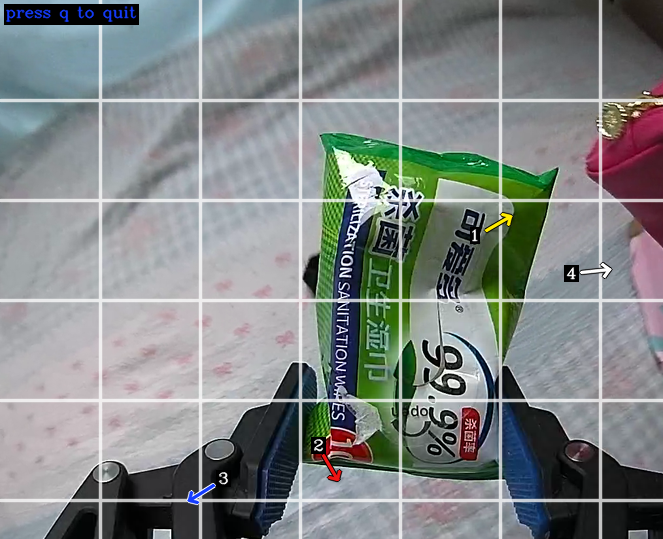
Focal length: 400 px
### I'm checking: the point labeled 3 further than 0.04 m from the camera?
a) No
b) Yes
b) Yes

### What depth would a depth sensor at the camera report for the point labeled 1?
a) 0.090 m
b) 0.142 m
a) 0.090 m

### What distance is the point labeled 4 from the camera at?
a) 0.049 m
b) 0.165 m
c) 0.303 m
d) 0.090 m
c) 0.303 m

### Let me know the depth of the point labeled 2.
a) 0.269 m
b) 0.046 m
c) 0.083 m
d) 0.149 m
a) 0.269 m

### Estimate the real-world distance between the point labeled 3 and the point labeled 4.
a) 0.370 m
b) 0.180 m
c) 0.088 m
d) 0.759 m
a) 0.370 m

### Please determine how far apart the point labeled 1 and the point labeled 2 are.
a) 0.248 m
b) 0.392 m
a) 0.248 m

